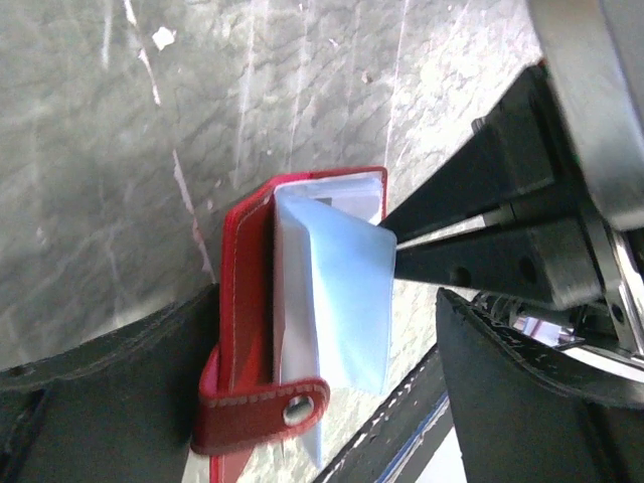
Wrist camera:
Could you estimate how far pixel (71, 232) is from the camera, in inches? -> about 5.5 inches
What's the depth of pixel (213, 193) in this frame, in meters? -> about 0.176 meters
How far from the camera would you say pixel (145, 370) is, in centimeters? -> about 9.4 centimeters
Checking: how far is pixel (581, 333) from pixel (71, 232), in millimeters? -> about 460 millimeters
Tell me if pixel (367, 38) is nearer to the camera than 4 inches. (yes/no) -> no
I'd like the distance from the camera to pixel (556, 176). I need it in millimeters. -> about 105 millimeters
